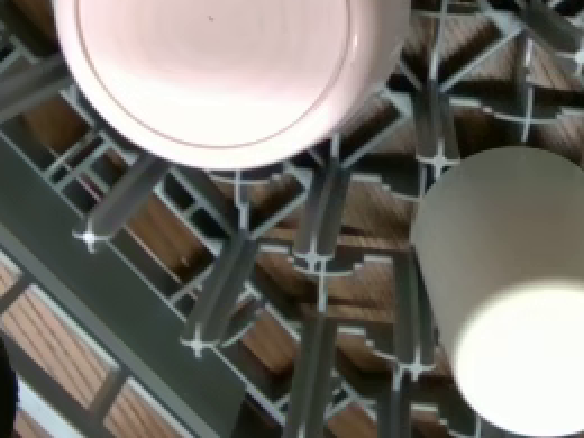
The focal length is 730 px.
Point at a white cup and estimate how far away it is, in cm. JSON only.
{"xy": [522, 263], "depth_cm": 21.6}
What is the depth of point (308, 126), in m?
0.22
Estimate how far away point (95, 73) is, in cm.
21.7
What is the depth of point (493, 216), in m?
0.24
